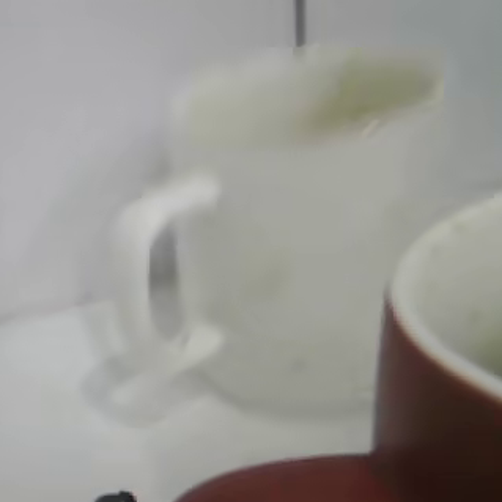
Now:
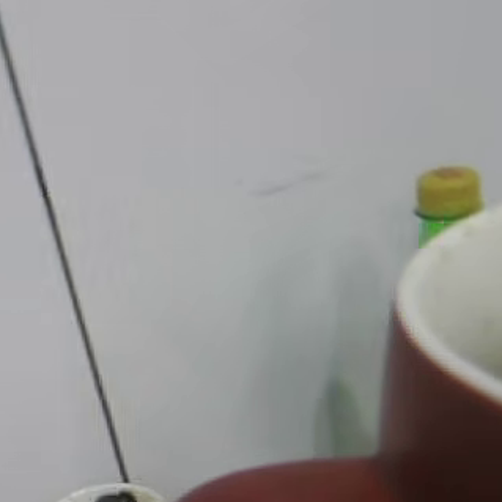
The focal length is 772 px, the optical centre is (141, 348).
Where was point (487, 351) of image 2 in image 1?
moved
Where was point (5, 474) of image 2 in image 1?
[107, 48]
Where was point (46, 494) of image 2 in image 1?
[170, 107]
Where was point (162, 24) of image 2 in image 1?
out of view
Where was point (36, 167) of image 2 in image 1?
out of view
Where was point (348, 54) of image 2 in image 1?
out of view
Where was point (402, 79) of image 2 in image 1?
out of view
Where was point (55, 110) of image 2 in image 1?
out of view
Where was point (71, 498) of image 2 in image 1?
[234, 76]
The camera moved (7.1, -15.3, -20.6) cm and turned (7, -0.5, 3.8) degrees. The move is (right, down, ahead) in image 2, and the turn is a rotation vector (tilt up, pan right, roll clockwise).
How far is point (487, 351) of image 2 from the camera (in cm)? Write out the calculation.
Match in image 1: it moved, so can't triangulate
Estimated depth ~ 10.9 cm
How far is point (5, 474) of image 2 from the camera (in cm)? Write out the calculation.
Match in image 1: (107, 48)
Lens distortion: small
Corrected for the turn = (107, 48) rotated by (-7, 0.5, -3.8) degrees = (99, 155)
Disparity in y = 155 - 474 = -319 px
Pixels from centre = 155 - 348 = -193 px
Depth = (focal length * move down - pixels from centre * move ahead) / disparity = (772 * (-15.3) - (-193) * (-20.6)) / (-319) = (-11811.6 - 3975.8) / (-319) = -15787.4 / (-319) = 49.5 cm
